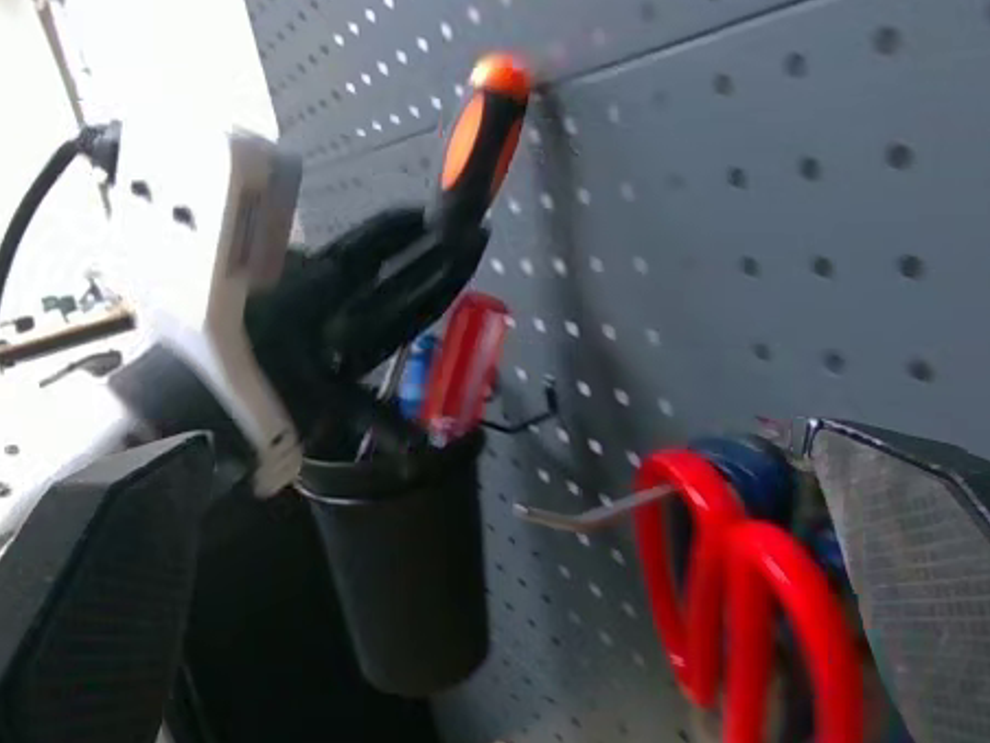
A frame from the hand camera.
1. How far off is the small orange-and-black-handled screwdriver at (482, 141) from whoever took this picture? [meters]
0.296
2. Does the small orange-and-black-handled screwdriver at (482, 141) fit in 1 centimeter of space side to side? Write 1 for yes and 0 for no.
0
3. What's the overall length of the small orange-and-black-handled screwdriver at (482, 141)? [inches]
2.6
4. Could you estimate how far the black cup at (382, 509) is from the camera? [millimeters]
321
